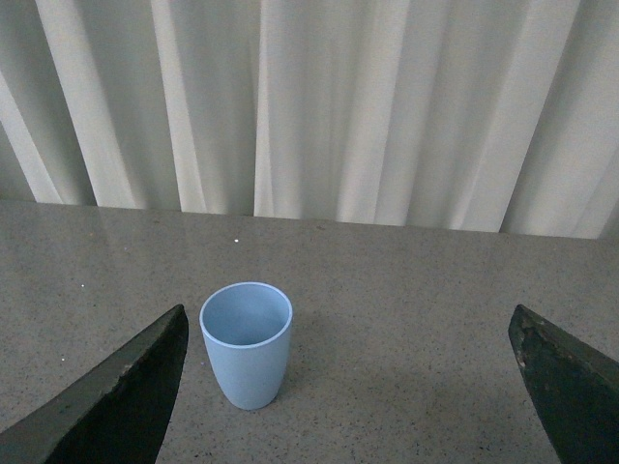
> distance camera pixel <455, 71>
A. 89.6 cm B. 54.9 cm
B
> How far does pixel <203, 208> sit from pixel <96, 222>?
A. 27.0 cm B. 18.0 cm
B
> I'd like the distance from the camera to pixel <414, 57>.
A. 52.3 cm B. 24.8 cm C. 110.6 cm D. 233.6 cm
A
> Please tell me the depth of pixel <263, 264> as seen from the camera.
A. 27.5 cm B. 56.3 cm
B
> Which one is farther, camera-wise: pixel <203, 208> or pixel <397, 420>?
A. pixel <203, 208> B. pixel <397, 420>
A
